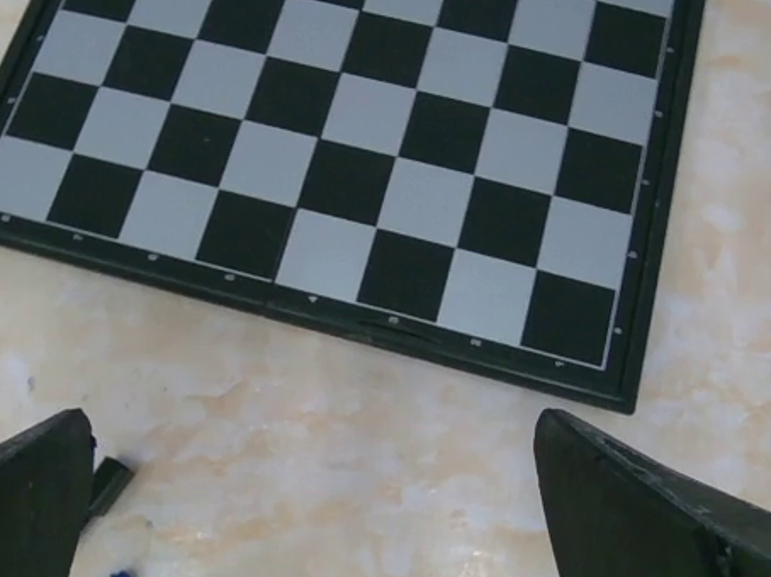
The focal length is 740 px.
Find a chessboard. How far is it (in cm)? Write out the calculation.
Pixel: (360, 117)
Edges: (10, 49), (674, 164)
Apparent size = √((674 - 10)² + (164 - 49)²) = 674 px
Real size ≈ 31.5 cm
Distance from the camera = focal length × real size / apparent size = 740 × 31.5 / 674 = 34.6 cm
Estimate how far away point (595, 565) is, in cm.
11.6
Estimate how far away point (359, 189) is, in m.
0.327
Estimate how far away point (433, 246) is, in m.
0.319
